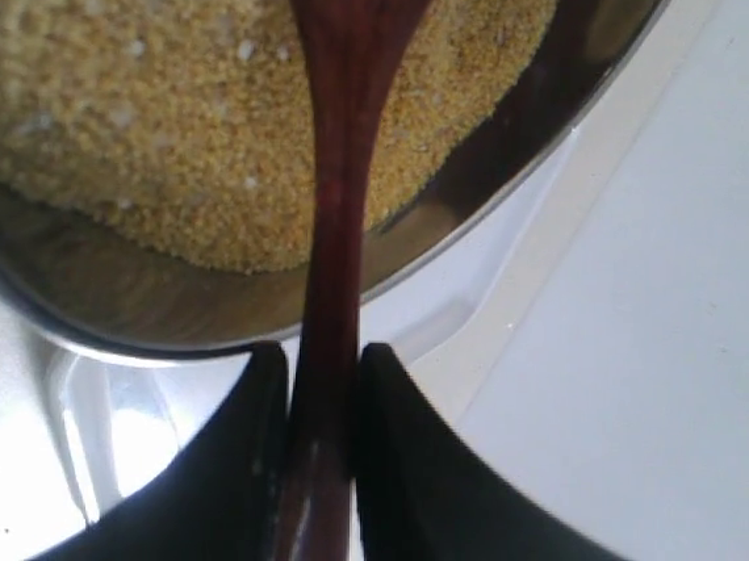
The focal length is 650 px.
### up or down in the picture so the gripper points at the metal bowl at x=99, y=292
up

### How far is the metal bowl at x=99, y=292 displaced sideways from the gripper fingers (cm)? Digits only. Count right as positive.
-3.2

